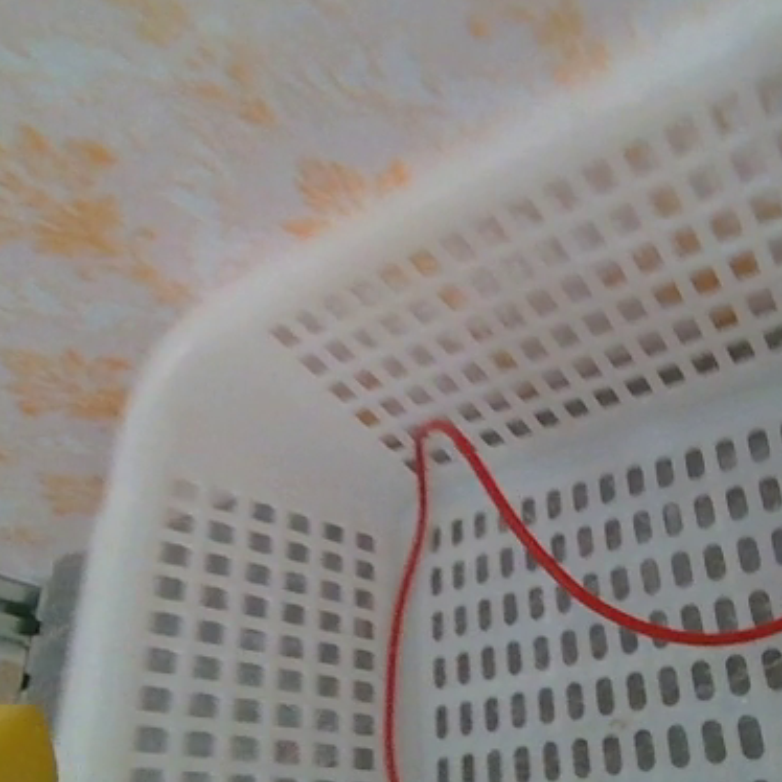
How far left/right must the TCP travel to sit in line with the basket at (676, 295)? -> 6.6 cm to the right
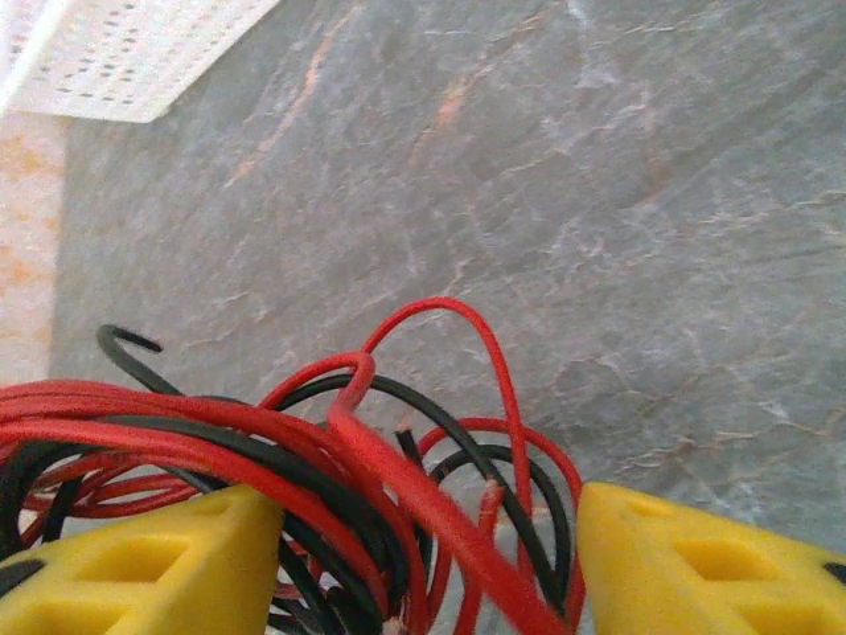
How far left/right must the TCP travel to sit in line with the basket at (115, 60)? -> 19.6 cm to the left
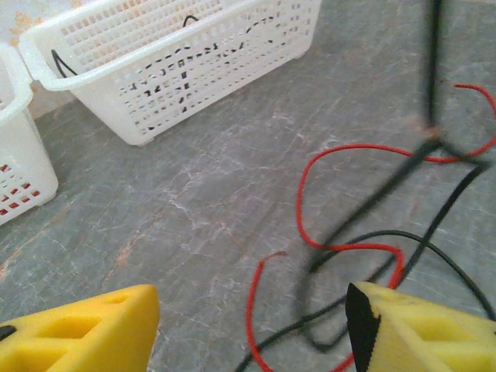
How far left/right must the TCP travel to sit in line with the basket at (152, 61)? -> 8.7 cm to the left
